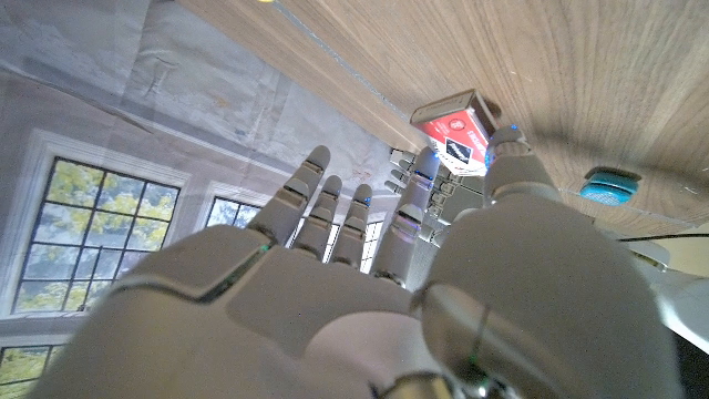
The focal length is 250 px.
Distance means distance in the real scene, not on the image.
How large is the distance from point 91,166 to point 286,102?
374 millimetres

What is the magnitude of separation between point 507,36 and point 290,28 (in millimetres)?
279

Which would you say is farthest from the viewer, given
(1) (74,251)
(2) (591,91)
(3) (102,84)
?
(1) (74,251)

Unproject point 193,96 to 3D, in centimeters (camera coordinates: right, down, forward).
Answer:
(-32.0, -19.9, 47.7)

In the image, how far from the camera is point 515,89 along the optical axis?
26.8 centimetres

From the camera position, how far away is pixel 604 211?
0.583 m

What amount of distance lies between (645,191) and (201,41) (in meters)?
0.795

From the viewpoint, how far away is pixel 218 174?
0.541 metres

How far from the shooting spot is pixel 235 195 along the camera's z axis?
577mm

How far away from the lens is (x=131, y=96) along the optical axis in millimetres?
418

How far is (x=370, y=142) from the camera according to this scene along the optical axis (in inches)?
33.45

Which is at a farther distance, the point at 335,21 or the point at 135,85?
the point at 135,85

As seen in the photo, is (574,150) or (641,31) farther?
(574,150)

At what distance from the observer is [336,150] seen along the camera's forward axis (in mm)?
750

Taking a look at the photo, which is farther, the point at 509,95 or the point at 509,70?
the point at 509,95

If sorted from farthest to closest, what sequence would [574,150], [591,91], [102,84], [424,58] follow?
[102,84] > [574,150] > [424,58] > [591,91]

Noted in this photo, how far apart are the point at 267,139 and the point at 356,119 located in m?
0.258

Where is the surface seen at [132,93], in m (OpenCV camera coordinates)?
(-0.385, -0.180, 0.418)

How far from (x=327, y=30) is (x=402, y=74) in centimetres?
11.1

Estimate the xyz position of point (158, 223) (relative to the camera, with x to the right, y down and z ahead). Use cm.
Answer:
(-40.3, 2.8, 49.6)

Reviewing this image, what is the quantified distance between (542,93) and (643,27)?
105mm

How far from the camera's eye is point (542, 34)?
189mm

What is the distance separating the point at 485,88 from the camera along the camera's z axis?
11.44 inches
